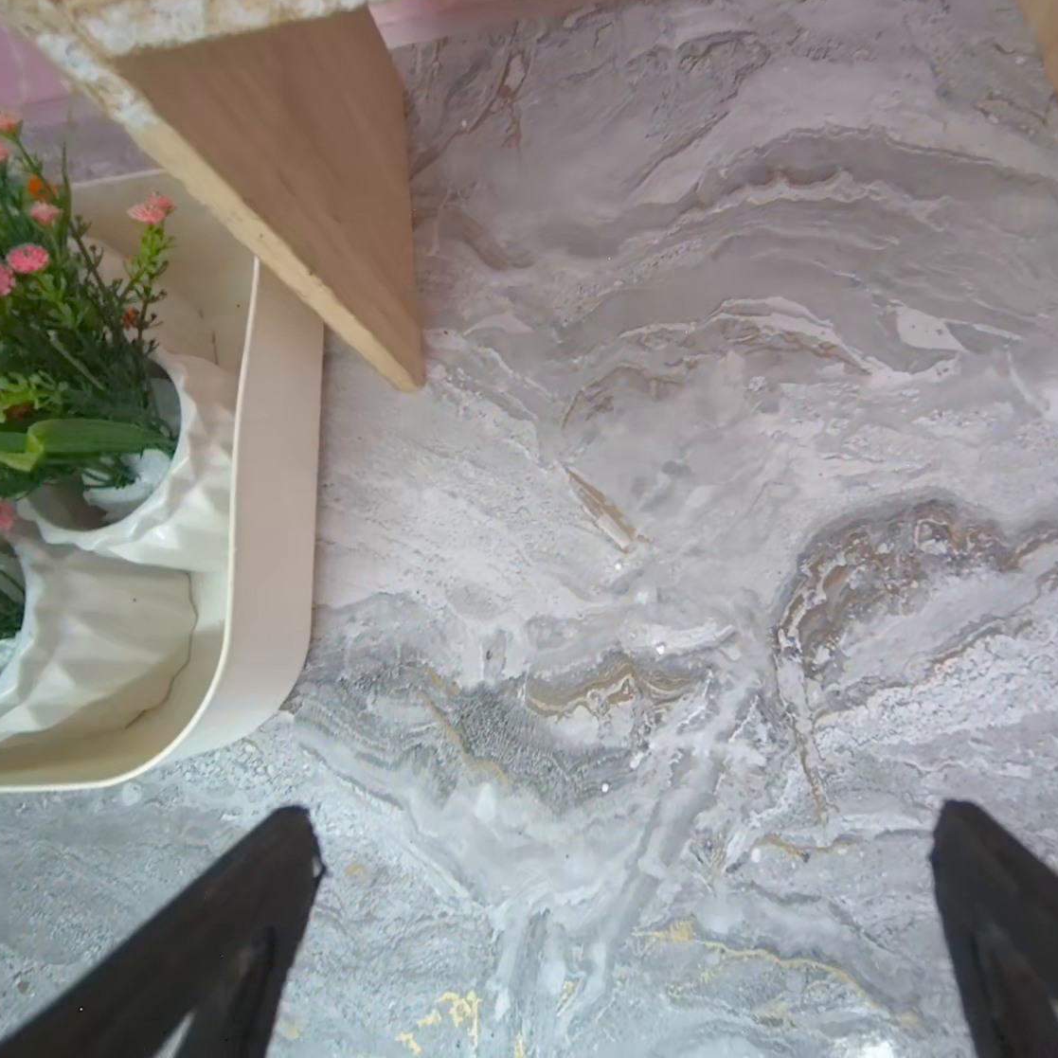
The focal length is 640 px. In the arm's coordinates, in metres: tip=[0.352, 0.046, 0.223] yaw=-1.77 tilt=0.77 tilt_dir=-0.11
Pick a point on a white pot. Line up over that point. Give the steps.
White pot: at (98, 657)
Going straight down, the gripper lands at: (656, 741)
Gap right in the picture ≈ -0.235 m
Gap up in the picture ≈ 0.031 m
Picture right, in the arm's axes = (cos(yaw), sin(yaw)) = (cos(-1.77), sin(-1.77)) = (-0.198, -0.980)
Picture up, in the arm's axes = (-sin(yaw), cos(yaw)) = (0.980, -0.198)
Move = gap right · picture right + gap up · picture up = -0.235 · (-0.198, -0.980) + 0.031 · (0.980, -0.198) = (0.077, 0.224) m
New position = tip + move = (0.352, 0.046) + (0.077, 0.224) = (0.429, 0.270) m
Length of the move = √(0.077² + 0.224²) = 0.237 m
Lined up before the move (within 0.02 m)? 0.237 ≥ 0.02, so no
